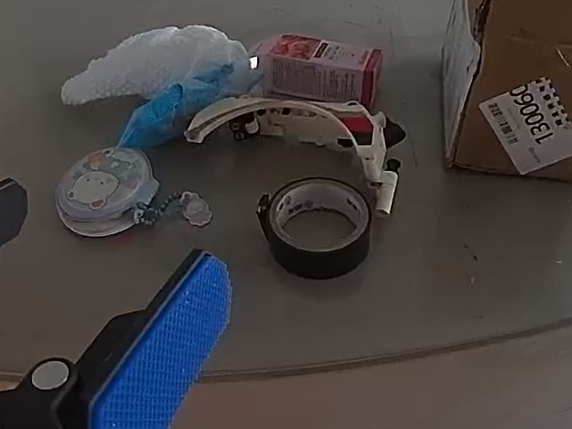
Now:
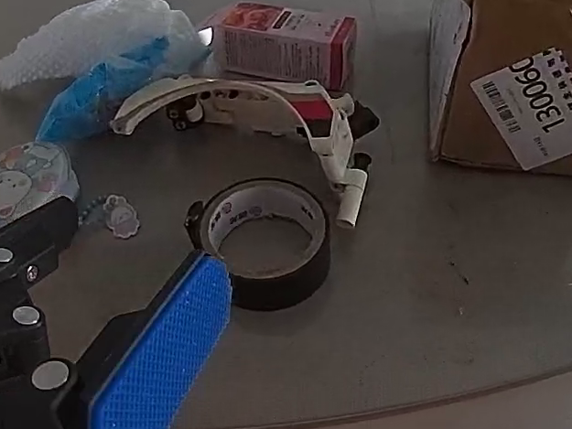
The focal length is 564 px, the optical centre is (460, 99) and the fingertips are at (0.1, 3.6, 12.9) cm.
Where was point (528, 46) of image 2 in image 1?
[524, 76]
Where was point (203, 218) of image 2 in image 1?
[270, 208]
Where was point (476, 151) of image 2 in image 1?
[482, 158]
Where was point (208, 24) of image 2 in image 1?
[256, 52]
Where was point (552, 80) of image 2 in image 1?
[543, 103]
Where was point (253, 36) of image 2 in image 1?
[298, 64]
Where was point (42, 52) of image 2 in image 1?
[114, 73]
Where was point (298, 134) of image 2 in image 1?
[339, 144]
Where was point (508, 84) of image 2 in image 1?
[508, 105]
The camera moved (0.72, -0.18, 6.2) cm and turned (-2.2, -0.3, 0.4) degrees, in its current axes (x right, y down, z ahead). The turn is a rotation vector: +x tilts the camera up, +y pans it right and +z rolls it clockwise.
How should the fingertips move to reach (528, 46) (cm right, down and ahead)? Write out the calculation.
Match in image 1: (524, 76)
Lens distortion: small
With the camera's turn undone = (524, 76) rotated by (2.2, 0.3, -0.4) degrees = (527, 54)
Parallax in y = 54 − 46 = 8 px, too small to triangulate
Depth by eye ≈ 21.1 cm
Right of the camera = (x − centre x) × depth ÷ focal length = (528 − 460) × 21.1 ÷ 564 = 2.5 cm
Down from the camera = (y − centre y) × depth ÷ focal length = (46 − 99) × 21.1 ÷ 564 = -2.0 cm
From the fingertips = (right, down, depth) − fingertips = (2.5, -2.0, 21.1) − (0.1, 3.6, 12.9) = (2.4, -5.6, 8.2) cm
If I closed now, would that point be between the fingertips? no
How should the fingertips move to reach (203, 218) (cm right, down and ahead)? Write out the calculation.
Match in image 1: (270, 208)
Lens distortion: too large to triangulate
Depth by eye ≈ 18.4 cm
Right of the camera ≈ -9.2 cm
Down from the camera ≈ 4.3 cm
From the fingertips = (right, down, depth) − fingertips = (-9.2, 4.3, 18.4) − (0.1, 3.6, 12.9) = (-9.3, 0.7, 5.5) cm
If I closed now, would that point be between the fingertips? no
